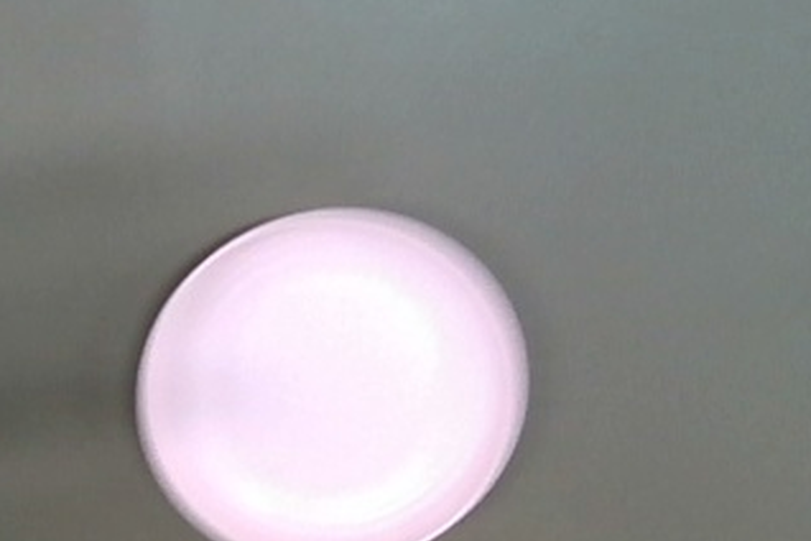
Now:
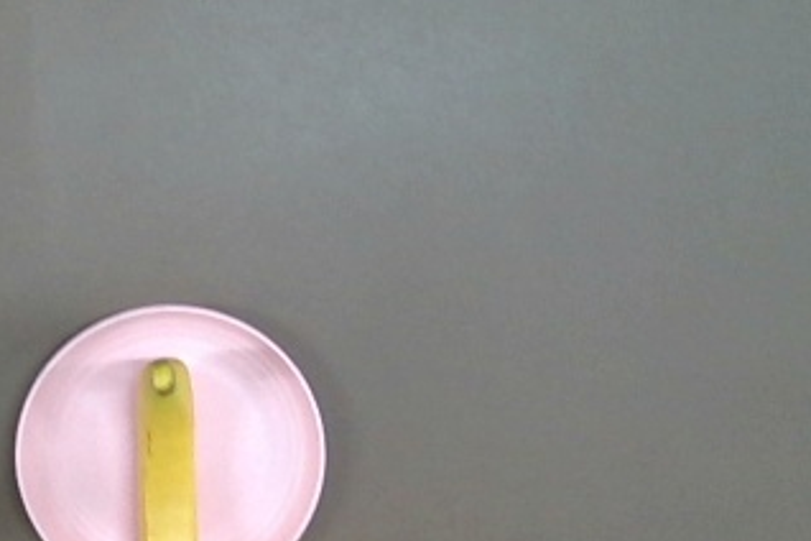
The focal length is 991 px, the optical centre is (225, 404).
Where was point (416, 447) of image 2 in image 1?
[632, 375]
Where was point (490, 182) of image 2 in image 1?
[746, 28]
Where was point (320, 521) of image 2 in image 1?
[514, 467]
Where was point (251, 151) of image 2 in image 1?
[427, 5]
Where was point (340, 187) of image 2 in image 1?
[544, 46]
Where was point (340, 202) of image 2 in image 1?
[543, 67]
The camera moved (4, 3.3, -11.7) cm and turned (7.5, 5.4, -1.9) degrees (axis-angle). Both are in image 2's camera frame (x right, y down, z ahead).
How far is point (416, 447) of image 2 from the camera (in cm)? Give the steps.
In image 1: (632, 375)
Lens distortion: small
Without the rotation = (632, 375) rotated by (-7.5, -5.4, 1.9) degrees = (527, 516)
Disparity in x = 527 - 416 = 111 px
Pixels from centre = 527 - 225 = 302 px
Depth = (focal length × move right - pixels from centre × move ahead) / disparity = (991 × 4 - 302 × (-11.7)) / 111 = (3964 - (-3533.4)) / 111 = 7497.4 / 111 = 67.5 cm
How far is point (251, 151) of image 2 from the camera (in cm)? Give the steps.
In image 1: (427, 5)
Lens distortion: small
Without the rotation = (427, 5) rotated by (-7.5, -5.4, 1.9) degrees = (335, 159)
Disparity in x = 335 - 251 = 84 px
Pixels from centre = 335 - 225 = 110 px
Depth = (focal length × move right - pixels from centre × move ahead) / disparity = (991 × 4 - 110 × (-11.7)) / 84 = (3964 - (-1287)) / 84 = 5251 / 84 = 62.5 cm
